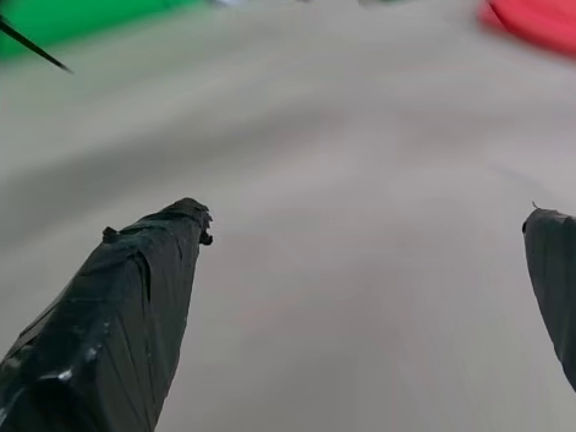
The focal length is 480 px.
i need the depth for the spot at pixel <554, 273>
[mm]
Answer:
86
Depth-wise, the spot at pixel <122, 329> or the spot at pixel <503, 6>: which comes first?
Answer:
spot at pixel <122, 329>
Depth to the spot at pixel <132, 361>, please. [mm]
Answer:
68
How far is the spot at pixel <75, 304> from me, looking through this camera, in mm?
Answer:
64
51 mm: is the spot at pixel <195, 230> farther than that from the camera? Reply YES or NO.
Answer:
YES
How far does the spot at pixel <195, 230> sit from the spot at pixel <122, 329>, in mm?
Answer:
34
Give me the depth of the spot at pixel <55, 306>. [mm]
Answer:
64
